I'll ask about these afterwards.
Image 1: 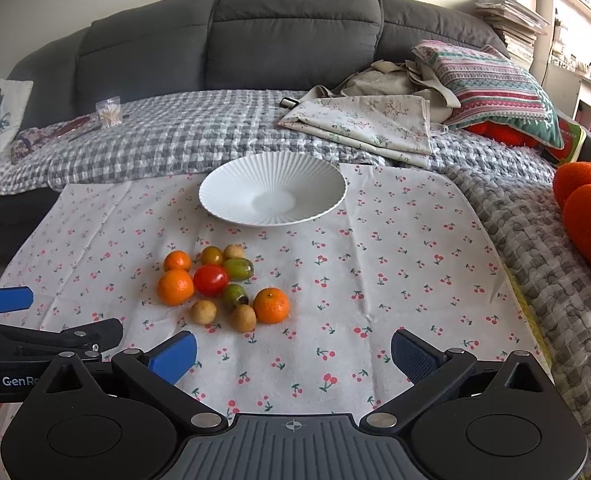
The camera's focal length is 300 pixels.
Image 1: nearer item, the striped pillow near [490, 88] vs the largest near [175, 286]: the largest
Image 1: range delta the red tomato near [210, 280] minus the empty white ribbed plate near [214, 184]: -13.7 cm
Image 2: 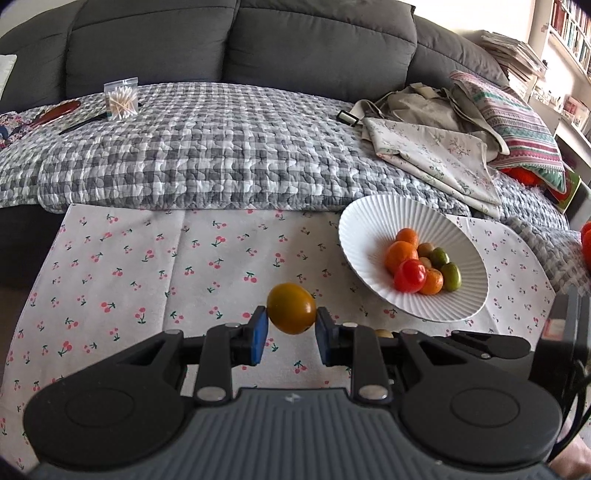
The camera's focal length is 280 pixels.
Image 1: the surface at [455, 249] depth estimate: 36.6 cm
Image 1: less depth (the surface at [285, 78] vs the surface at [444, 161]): the surface at [444, 161]
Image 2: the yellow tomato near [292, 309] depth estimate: 14.0 cm
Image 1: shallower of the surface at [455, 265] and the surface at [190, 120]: the surface at [455, 265]
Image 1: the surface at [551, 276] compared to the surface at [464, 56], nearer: the surface at [551, 276]
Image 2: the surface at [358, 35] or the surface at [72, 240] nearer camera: the surface at [72, 240]
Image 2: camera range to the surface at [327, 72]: 68.4 cm
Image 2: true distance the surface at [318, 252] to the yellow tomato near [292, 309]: 20.0 cm
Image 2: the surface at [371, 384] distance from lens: 6.5 cm
